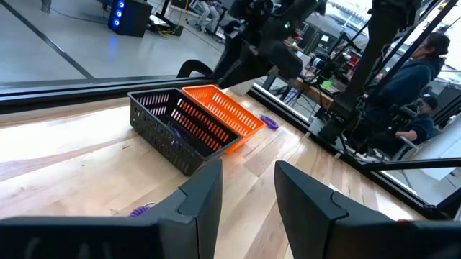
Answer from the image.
<question>Gripper needs to go left or right to reach the black basket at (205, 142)?</question>
<answer>left</answer>
<question>How far ahead of your fingertips is the black basket, counting only the way the gripper faces, in inches?</question>
<answer>11.4</answer>
